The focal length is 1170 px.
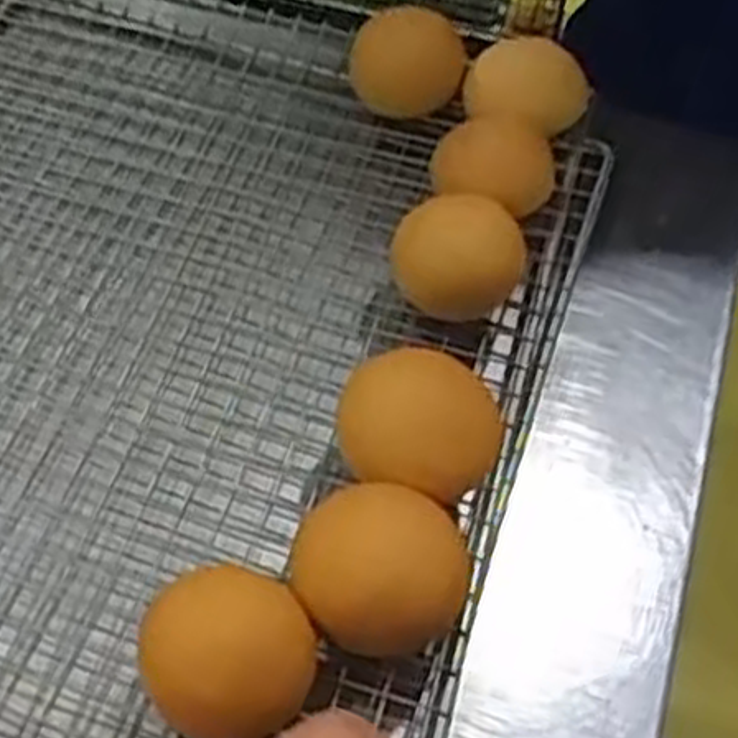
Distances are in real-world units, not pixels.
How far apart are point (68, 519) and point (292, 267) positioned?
210 millimetres

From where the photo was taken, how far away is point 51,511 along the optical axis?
1.890 feet

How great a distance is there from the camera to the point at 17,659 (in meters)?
0.53

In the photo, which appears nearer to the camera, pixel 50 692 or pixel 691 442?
pixel 50 692

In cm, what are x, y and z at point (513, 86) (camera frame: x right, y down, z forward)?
(9.0, -17.7, 74.2)

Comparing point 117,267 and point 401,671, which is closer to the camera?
point 401,671

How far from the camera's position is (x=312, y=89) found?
2.554ft

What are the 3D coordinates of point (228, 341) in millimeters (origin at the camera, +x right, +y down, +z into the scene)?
(-80, -15, 658)

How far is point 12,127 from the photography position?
2.399 feet

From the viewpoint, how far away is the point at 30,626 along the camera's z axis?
538 mm

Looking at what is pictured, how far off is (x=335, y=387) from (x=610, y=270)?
7.79 inches

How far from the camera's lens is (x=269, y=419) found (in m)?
0.63

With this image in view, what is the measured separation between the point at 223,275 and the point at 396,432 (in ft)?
0.57

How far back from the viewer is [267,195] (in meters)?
0.72

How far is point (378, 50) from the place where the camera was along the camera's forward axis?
0.76 m

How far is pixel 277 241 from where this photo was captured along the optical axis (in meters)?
0.70

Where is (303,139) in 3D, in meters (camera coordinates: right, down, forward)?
(-0.042, -0.148, 0.749)

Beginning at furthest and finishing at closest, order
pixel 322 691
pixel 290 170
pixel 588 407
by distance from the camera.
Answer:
1. pixel 290 170
2. pixel 588 407
3. pixel 322 691

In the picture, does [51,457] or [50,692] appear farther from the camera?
[51,457]

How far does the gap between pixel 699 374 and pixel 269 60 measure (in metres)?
0.35

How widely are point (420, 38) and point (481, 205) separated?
0.525 ft

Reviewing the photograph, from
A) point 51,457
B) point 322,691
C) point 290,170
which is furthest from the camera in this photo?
point 290,170

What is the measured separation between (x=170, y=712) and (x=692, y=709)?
1.10 meters
